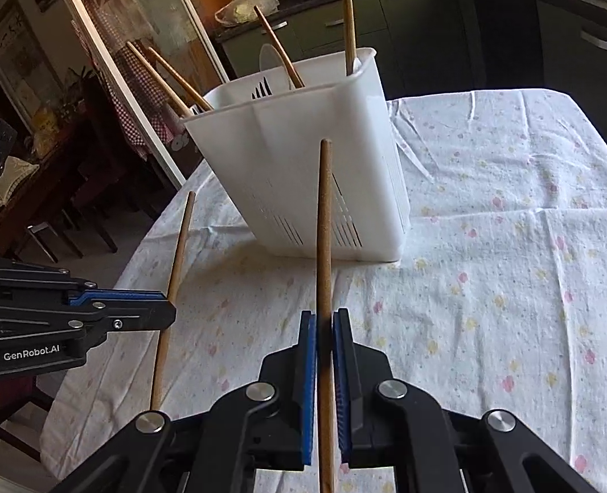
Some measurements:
**Which is nearer to the camera, would you say: the point at [107, 378] or the point at [437, 28]?**
point at [107, 378]

**Which is nearer to the camera, would you say: the point at [228, 411] or the point at [229, 315]?**
point at [228, 411]

**Which is nearer to the camera, would you say: the point at [394, 185] or the point at [371, 69]?**
point at [371, 69]

